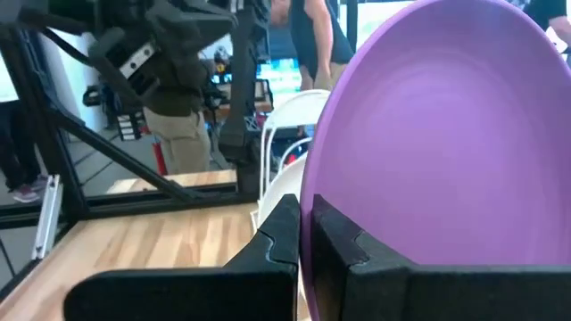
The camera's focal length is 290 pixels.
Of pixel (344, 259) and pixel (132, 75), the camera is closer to pixel (344, 259).
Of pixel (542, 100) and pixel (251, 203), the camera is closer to pixel (542, 100).
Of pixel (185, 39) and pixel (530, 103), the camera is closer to pixel (530, 103).
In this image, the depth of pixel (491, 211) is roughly 6.1 in.
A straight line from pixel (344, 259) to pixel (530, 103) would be 6.5 in long.
